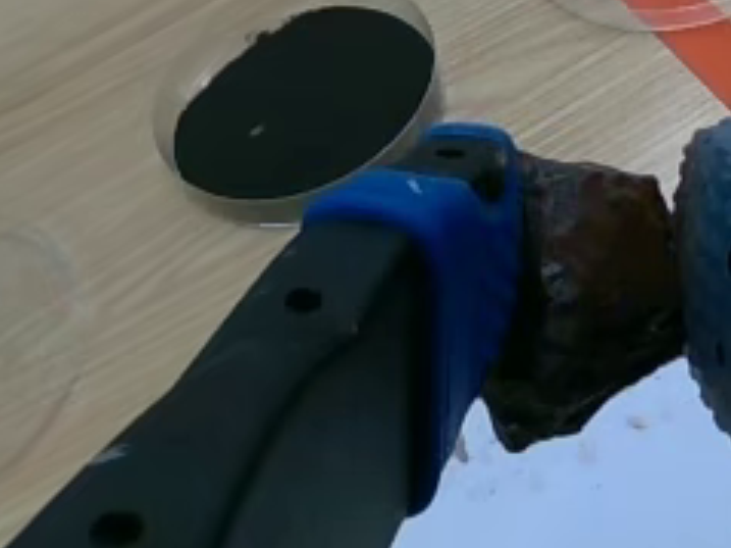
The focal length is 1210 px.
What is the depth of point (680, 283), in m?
0.147
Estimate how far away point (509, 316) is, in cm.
14.4
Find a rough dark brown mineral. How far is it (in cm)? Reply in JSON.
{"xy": [597, 313], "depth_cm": 14.2}
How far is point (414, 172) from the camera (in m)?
0.132
